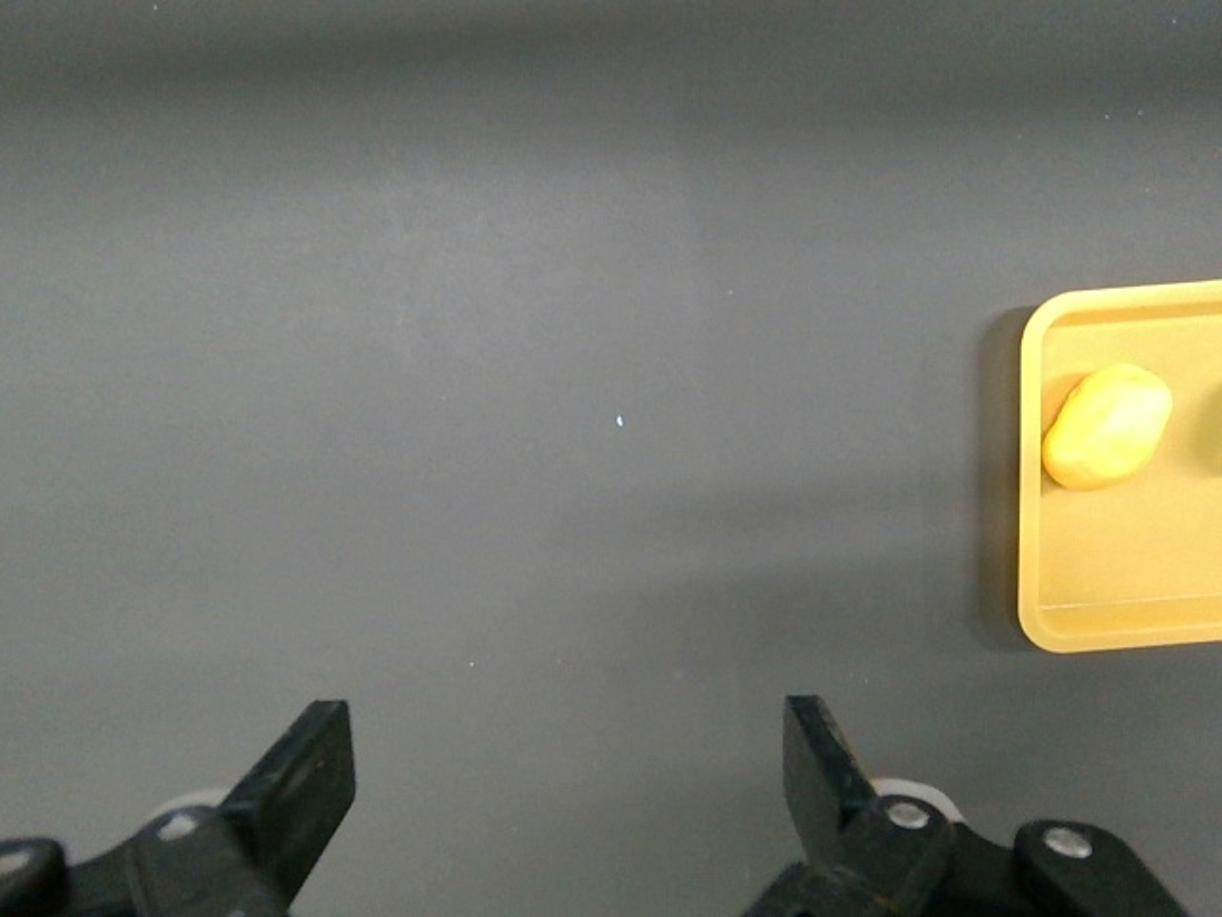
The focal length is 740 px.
End to end, the potato near <1106, 426> spans about 9.2 centimetres.
Along the camera's viewing axis, the yellow-orange tray near <1089, 554> is 55.9 centimetres out.
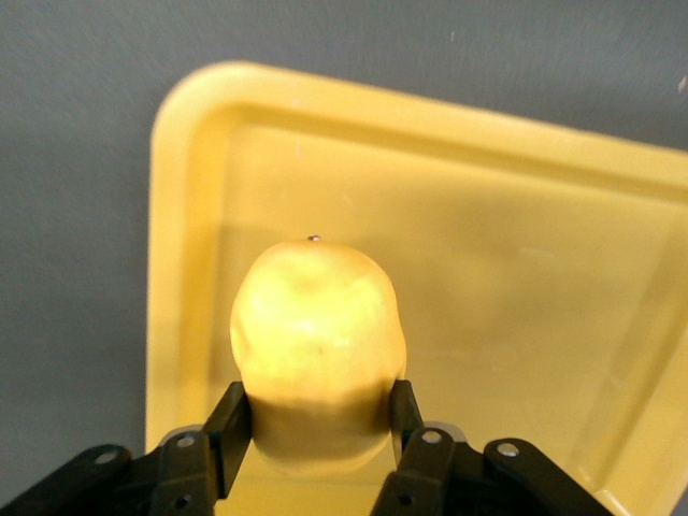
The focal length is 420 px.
Along the camera's viewing axis, the potato near <317, 344> is 12.4 centimetres out.
